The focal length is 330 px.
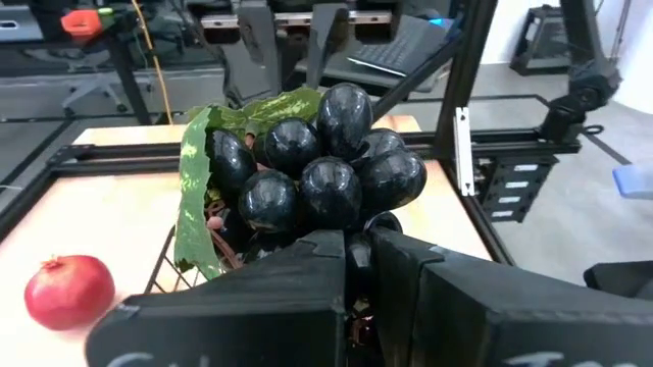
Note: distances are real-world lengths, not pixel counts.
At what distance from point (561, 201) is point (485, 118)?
2.837 feet

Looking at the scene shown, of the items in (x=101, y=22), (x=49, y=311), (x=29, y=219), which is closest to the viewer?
(x=49, y=311)

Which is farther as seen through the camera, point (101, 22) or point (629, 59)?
point (629, 59)

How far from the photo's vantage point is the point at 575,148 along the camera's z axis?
0.650 m

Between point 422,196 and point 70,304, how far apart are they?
0.501 metres

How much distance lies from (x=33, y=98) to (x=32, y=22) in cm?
167.4

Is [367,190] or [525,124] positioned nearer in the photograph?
[367,190]

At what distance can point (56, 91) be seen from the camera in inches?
107.11

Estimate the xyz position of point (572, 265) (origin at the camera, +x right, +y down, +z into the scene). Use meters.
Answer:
(1.057, 0.342, 1.420)

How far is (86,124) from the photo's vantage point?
230.3cm

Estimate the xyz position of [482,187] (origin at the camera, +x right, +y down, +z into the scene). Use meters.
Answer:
(0.325, 0.000, 0.701)

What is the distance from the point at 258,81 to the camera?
34.8 cm

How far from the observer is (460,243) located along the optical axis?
0.491m

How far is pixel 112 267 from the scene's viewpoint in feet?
1.490

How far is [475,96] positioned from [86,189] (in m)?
2.724

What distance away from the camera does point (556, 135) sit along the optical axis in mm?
648

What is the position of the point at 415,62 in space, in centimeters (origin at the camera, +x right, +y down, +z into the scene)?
(20.4, -29.5, 78.1)

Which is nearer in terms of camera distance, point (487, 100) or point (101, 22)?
point (101, 22)

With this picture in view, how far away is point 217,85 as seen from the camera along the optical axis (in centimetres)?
268.7

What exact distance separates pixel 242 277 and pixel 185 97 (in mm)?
2761

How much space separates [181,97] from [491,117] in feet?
7.592

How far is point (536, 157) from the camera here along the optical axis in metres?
0.649

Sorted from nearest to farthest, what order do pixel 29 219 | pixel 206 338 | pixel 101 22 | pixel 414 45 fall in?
pixel 206 338, pixel 29 219, pixel 414 45, pixel 101 22
